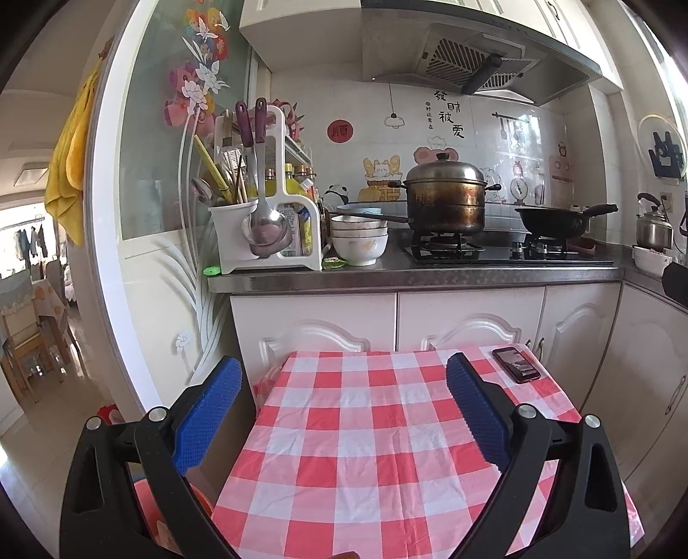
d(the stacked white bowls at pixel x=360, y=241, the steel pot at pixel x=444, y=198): 11.9 in
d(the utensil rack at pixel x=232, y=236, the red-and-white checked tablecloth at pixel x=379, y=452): 18.9 in
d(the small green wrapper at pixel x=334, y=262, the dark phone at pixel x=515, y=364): 18.5 in
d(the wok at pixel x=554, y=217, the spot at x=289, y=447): 36.8 in
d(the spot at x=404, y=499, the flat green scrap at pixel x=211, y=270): 23.2 in
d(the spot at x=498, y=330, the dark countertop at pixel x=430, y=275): 10.2 in
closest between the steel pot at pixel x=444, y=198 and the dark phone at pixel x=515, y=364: the dark phone
